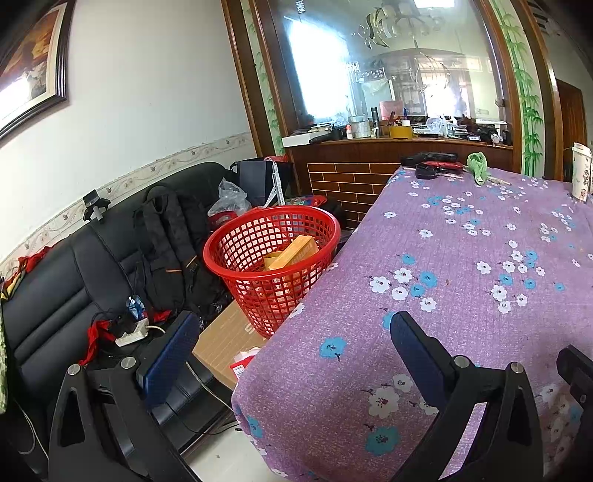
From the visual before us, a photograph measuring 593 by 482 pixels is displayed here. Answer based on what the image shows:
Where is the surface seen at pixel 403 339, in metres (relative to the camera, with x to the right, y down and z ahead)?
(0.049, 0.042, 0.090)

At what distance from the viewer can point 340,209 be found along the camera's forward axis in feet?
3.800

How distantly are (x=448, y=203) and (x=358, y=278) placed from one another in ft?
1.005

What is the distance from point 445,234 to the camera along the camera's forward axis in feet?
0.992

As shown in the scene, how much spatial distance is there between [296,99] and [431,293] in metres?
1.392

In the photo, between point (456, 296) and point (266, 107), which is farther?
point (266, 107)

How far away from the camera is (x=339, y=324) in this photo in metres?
0.205

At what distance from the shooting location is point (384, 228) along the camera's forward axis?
349mm

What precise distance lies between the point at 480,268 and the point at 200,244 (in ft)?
2.705

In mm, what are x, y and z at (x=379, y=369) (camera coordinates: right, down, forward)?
(68, 98, 154)

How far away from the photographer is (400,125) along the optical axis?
2.852 feet

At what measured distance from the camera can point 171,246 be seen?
759 millimetres

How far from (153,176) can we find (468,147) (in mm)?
1587

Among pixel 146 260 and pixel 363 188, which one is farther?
pixel 363 188

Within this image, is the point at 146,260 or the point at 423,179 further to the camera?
the point at 146,260

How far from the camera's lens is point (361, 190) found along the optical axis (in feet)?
3.531

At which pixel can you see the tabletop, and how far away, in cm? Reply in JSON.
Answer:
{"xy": [463, 260], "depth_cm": 24.2}

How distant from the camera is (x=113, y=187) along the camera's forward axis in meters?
0.905

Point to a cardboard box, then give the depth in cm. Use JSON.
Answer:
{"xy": [226, 339], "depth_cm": 39.4}
